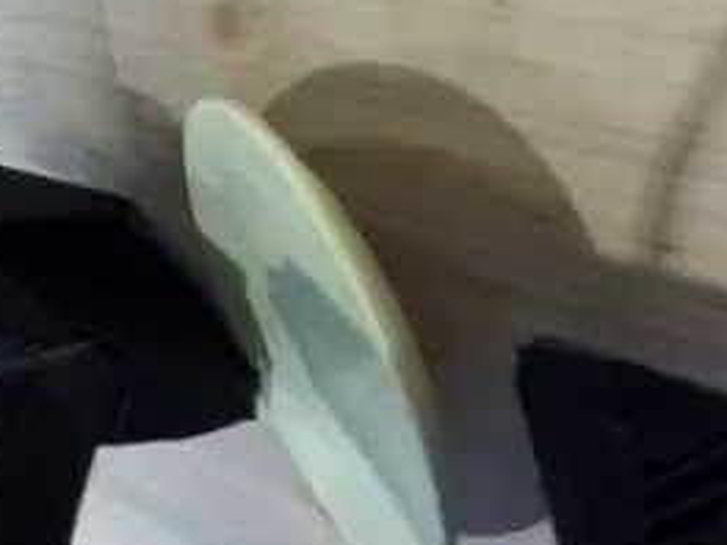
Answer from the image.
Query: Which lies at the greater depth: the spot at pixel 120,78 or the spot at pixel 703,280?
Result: the spot at pixel 120,78
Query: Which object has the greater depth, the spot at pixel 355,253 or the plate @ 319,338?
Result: the plate @ 319,338
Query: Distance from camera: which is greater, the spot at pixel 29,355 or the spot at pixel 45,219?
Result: the spot at pixel 45,219
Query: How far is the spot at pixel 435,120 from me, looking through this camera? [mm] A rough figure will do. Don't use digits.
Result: two hundred sixteen millimetres
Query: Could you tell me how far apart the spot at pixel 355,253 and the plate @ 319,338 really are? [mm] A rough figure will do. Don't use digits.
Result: thirty-nine millimetres
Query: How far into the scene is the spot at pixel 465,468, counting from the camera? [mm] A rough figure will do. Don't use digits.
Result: two hundred thirty-eight millimetres
